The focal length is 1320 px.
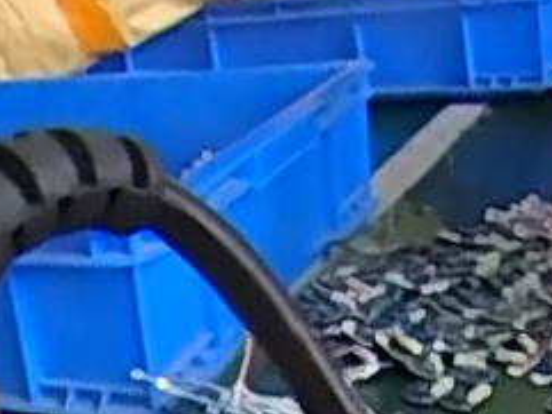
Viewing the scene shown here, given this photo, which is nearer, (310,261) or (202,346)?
(202,346)

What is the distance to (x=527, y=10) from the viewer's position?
52.35 inches

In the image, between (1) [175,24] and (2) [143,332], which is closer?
(2) [143,332]

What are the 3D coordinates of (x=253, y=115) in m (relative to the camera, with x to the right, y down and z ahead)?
(-0.020, -0.078, 1.129)

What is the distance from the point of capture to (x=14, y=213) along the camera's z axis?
0.345ft

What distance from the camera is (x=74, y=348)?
27.80 inches

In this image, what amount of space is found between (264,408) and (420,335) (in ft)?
0.521

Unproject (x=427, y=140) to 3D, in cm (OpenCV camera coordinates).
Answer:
(13.9, -6.2, 122.9)

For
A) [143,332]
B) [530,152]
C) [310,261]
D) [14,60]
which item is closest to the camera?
[143,332]

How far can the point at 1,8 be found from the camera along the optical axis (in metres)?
1.373

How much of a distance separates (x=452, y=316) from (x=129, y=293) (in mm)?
228

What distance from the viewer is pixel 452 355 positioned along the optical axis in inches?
30.55

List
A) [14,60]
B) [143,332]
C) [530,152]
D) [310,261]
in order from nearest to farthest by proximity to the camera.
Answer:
[143,332] < [310,261] < [530,152] < [14,60]

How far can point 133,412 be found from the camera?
0.702 metres

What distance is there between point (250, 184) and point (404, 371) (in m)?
0.146

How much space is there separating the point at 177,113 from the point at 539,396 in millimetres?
511

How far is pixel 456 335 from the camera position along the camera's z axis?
0.795m

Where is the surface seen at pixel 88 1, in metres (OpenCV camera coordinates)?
(-0.200, -0.220, 1.386)

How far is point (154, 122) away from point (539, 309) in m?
0.471

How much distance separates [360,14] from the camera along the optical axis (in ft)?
4.509

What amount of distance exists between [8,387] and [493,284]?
0.333m

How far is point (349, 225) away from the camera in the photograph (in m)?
0.977

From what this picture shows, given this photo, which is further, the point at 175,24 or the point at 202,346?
the point at 175,24
